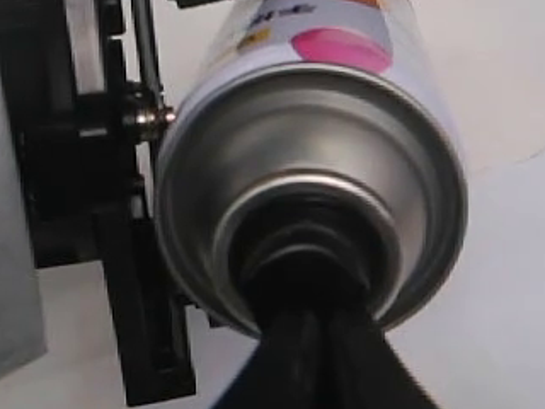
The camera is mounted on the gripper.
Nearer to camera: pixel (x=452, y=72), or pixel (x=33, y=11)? pixel (x=33, y=11)
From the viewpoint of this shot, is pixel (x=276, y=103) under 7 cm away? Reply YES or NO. NO.
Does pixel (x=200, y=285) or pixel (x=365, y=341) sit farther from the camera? pixel (x=200, y=285)
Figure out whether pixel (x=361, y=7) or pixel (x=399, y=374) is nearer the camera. pixel (x=399, y=374)
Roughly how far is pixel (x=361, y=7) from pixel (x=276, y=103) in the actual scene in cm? 5.0
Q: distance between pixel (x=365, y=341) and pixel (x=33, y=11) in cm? 12.6
